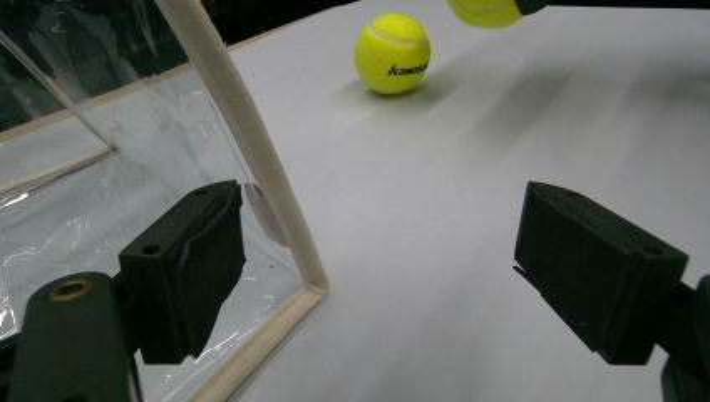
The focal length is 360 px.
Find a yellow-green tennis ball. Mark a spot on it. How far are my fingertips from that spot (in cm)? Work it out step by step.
Where the fingertips would meet: at (387, 207), depth ≈ 11.2 cm
Yellow-green tennis ball: at (392, 49), depth ≈ 29.1 cm
Ahead = object depth − fingertip depth = 29.1 − 11.2 = 17.9 cm
Right of the fingertips ≈ 2.0 cm
Down from the fingertips ≈ -12.4 cm
Distance = √(ahead² + right² + down²) = √(17.9² + 2.0² + (-12.4)²) = 21.9 cm
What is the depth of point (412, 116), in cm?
30.2
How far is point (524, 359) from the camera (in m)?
0.144
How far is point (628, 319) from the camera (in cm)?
6.6
